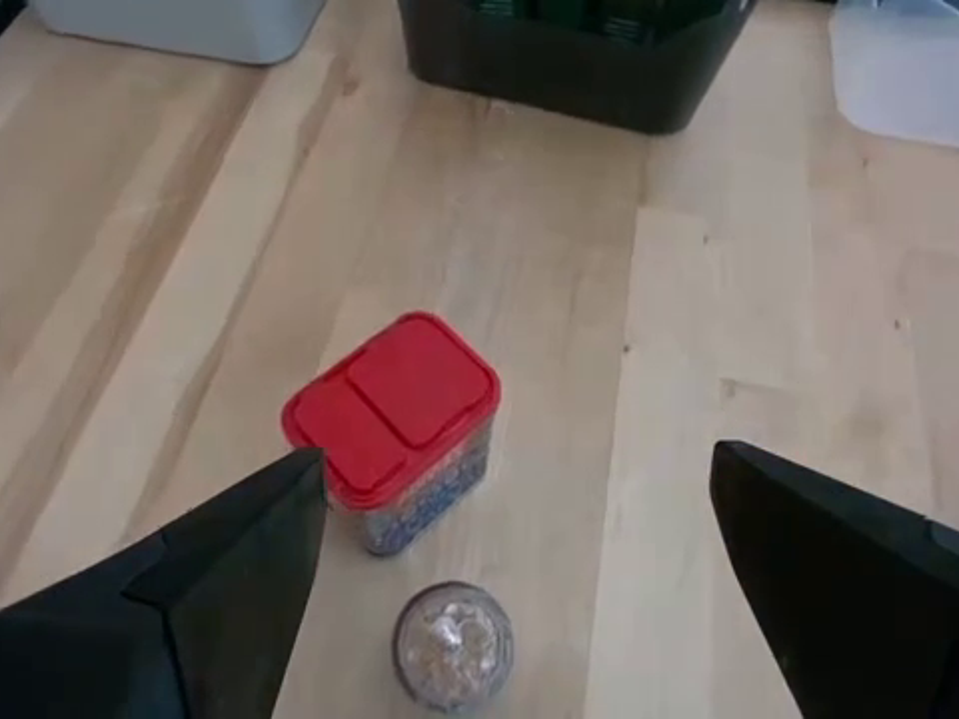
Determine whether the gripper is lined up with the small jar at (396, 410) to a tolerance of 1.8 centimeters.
No.
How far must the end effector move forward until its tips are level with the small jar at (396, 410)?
Approx. 9.3 centimeters.
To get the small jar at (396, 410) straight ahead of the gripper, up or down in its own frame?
Down.
